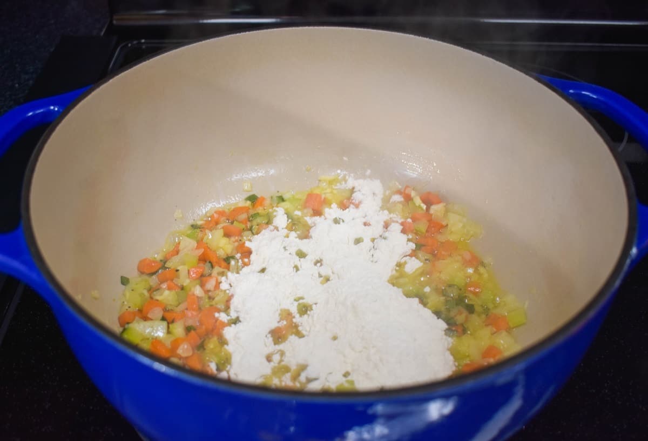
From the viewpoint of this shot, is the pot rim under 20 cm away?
no

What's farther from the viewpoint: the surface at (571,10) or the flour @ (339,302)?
surface at (571,10)

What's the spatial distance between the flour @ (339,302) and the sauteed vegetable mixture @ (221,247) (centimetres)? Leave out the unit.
8.6

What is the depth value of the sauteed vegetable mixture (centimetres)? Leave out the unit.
53.0

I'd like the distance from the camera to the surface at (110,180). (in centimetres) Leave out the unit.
50.8

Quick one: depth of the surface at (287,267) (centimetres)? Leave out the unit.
50.8

